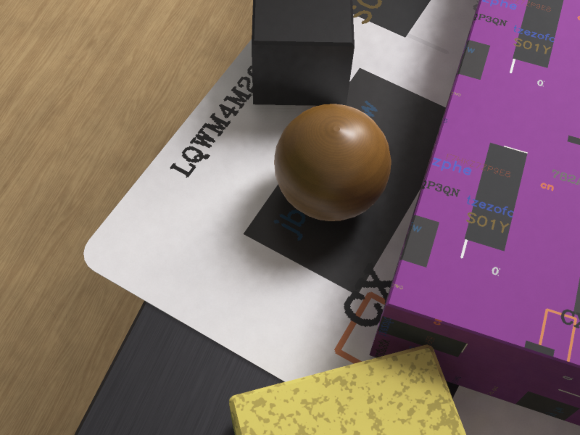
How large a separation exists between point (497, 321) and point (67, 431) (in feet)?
2.625

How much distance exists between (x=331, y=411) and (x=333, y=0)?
0.688 feet

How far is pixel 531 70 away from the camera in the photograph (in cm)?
36.9

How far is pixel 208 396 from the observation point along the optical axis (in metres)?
0.353

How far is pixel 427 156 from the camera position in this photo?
41.8 cm

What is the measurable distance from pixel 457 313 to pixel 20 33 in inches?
45.88

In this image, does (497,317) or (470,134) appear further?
(470,134)

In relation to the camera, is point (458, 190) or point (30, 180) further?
point (30, 180)

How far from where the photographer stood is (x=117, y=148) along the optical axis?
3.908 feet

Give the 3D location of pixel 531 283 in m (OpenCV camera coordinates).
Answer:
(0.097, 0.026, 0.316)

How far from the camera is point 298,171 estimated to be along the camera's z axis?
0.359 m

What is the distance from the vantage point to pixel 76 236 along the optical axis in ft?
3.664

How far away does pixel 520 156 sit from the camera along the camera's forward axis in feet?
1.133

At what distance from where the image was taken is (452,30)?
1.515 ft

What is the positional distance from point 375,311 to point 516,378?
75mm

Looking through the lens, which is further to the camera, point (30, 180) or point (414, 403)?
point (30, 180)

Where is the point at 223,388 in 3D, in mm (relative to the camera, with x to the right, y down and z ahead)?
(-30, 78, 355)
